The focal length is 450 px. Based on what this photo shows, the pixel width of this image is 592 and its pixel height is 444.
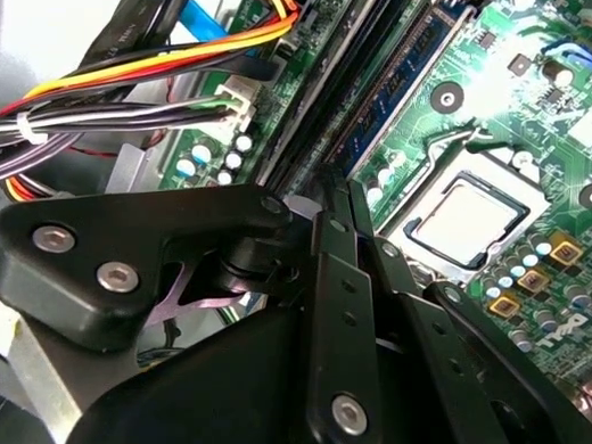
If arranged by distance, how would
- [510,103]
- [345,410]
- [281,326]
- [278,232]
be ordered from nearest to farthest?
1. [345,410]
2. [281,326]
3. [278,232]
4. [510,103]

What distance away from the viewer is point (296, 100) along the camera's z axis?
0.17 m

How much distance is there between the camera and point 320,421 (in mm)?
61

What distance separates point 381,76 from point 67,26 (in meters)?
0.13

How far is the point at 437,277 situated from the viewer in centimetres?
20.3

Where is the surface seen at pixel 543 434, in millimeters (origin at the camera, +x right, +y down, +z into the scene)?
(50, 42, 89)

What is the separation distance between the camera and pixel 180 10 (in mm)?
115

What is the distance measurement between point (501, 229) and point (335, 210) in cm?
8.8

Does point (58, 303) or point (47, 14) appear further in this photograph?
point (47, 14)

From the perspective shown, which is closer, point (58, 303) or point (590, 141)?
point (58, 303)

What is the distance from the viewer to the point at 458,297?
123 mm

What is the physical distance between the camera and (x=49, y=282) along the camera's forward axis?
0.224 ft

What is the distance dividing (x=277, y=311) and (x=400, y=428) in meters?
0.03

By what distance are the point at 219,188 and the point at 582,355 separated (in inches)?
8.48

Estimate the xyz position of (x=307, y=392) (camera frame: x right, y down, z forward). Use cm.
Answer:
(0.2, 2.5, 6.5)

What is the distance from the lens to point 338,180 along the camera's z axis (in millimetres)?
159

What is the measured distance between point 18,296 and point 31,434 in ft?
0.65

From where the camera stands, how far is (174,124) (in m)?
0.14

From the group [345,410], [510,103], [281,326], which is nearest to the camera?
[345,410]

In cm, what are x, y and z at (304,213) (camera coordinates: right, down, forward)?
(0.3, -0.3, 13.5)

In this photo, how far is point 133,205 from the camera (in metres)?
0.09

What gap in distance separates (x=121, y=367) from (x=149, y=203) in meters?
0.04
